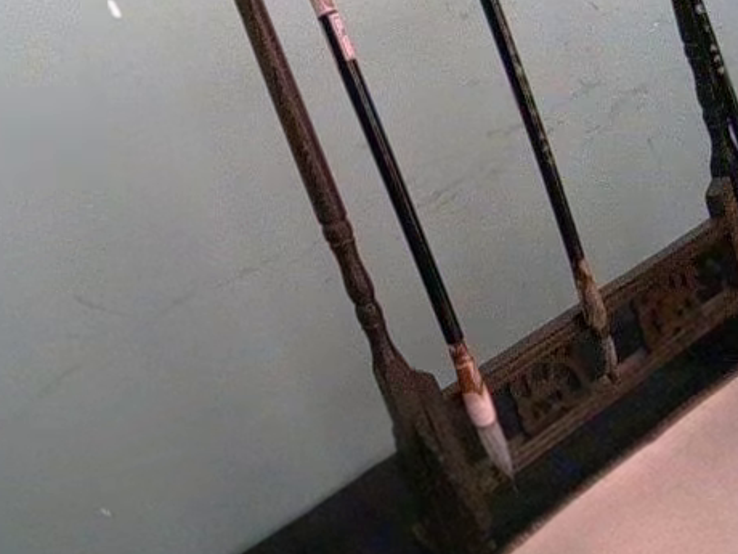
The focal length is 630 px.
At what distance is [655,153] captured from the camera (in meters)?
0.518

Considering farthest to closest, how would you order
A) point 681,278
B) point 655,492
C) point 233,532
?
point 233,532 → point 681,278 → point 655,492

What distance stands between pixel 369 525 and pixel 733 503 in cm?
17.3

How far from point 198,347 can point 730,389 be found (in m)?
0.294

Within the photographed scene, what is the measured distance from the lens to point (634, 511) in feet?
0.934

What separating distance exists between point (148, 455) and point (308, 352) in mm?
122

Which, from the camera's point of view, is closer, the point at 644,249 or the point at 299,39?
the point at 299,39

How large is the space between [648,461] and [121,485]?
0.301m

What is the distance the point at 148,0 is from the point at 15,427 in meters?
0.261

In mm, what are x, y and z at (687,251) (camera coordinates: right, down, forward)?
(156, -13, 323)

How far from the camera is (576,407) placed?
0.307 metres

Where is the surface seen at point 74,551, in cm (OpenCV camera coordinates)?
(-18.5, 17.3, 38.6)

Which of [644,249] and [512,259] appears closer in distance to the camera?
[512,259]

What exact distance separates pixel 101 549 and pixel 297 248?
0.229 m

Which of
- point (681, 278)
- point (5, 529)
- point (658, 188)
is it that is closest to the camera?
point (681, 278)

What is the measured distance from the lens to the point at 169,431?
0.397 metres

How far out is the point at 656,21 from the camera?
0.498 m

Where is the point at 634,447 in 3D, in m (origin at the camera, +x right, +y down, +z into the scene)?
(0.130, 0.084, 0.324)

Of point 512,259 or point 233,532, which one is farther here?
point 512,259

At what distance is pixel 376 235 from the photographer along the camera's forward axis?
43.2cm

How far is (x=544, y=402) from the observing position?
1.001ft

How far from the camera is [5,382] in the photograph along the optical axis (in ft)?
1.156

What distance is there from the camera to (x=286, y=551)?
0.347 metres
